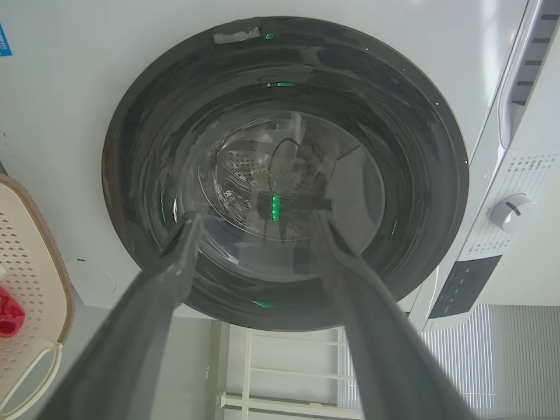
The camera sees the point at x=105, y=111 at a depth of 0.369m.
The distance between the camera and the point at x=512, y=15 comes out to 0.301m.
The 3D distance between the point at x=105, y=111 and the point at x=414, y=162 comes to 0.409m.
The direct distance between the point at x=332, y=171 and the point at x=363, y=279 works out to 0.371m.
